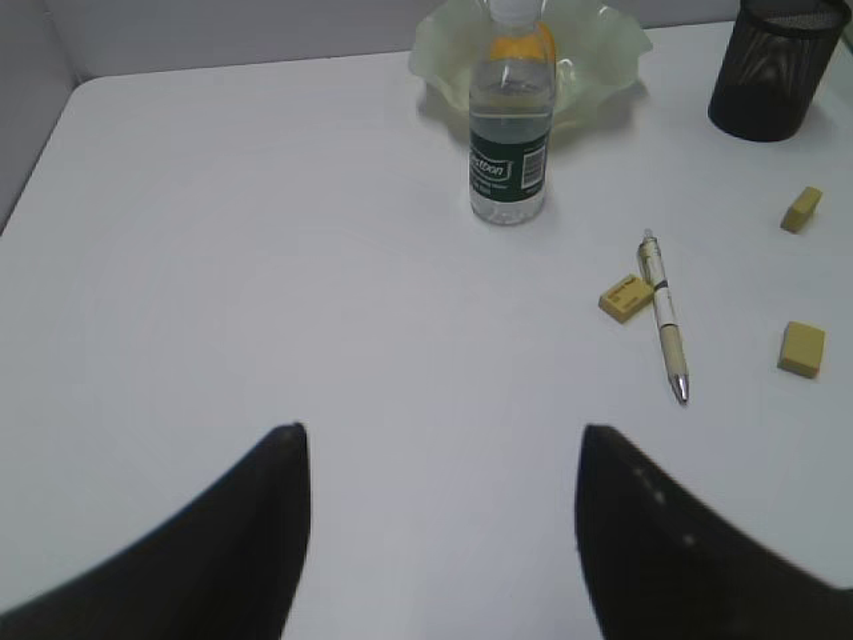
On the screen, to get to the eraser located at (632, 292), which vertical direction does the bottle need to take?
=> Down.
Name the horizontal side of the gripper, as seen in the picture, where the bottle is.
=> Right.
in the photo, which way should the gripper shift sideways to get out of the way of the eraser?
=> Left.
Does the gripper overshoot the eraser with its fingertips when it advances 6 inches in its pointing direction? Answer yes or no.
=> No.
